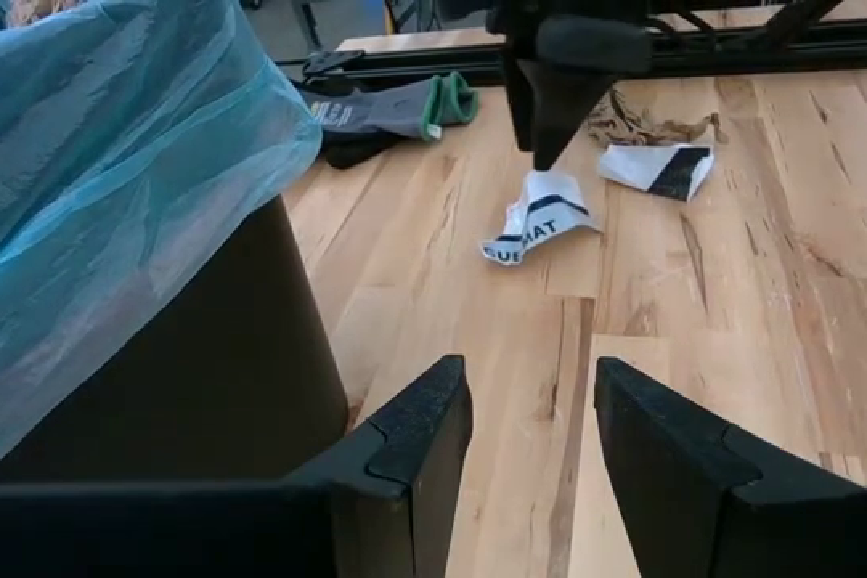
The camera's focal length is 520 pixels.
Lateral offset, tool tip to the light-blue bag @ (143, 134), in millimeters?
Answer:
107 mm left.
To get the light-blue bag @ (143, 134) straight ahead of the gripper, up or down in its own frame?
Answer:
Up.
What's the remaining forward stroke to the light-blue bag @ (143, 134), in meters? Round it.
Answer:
0.05 m.
